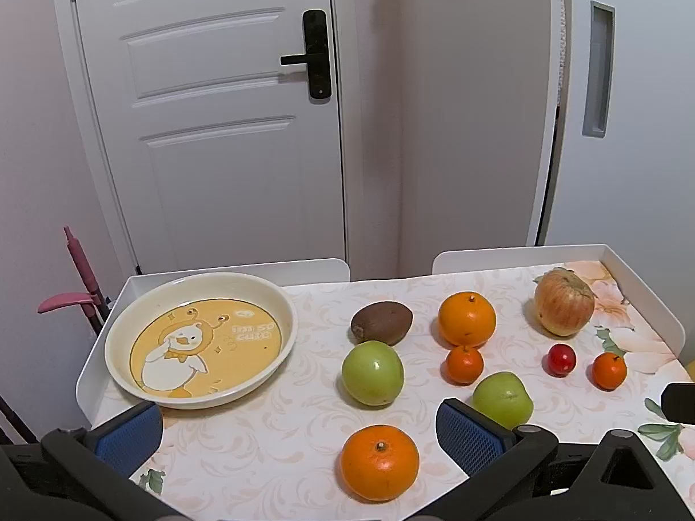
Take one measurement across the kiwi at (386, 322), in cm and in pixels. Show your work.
Actual size ≈ 6.3 cm
Opposite edges: (351, 321), (411, 324)
Apparent size = √((411 - 351)² + (324 - 321)²) = 60 px
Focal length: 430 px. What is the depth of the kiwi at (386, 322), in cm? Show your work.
Distance from the camera = focal length · actual size / apparent size = 430 · 6.3 / 60 = 45.1 cm
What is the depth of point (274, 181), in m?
1.337
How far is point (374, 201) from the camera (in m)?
1.391
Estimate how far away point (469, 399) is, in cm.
36.4
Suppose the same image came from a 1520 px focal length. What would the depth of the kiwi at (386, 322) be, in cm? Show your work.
Distance from the camera = focal length · actual size / apparent size = 1520 · 6.3 / 60 = 159.6 cm
